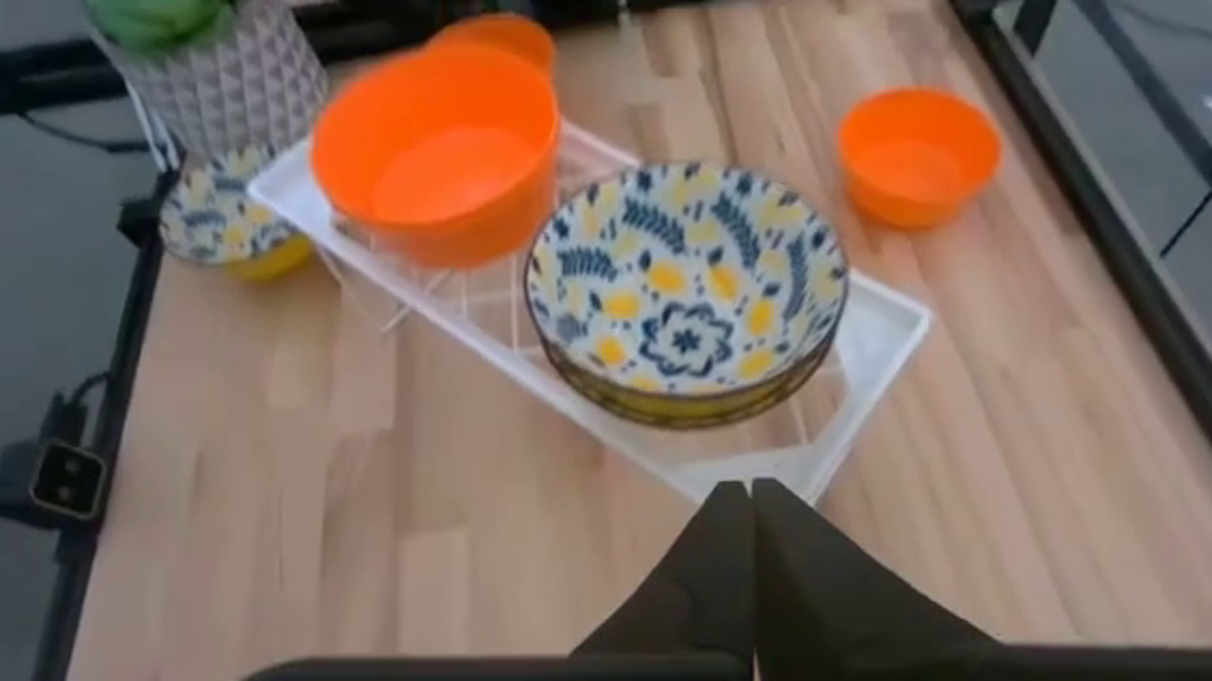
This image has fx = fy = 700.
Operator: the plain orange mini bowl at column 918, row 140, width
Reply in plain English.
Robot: I'd put it at 0.115 meters.
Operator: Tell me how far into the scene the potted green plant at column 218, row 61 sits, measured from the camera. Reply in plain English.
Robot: It's 0.503 meters away.
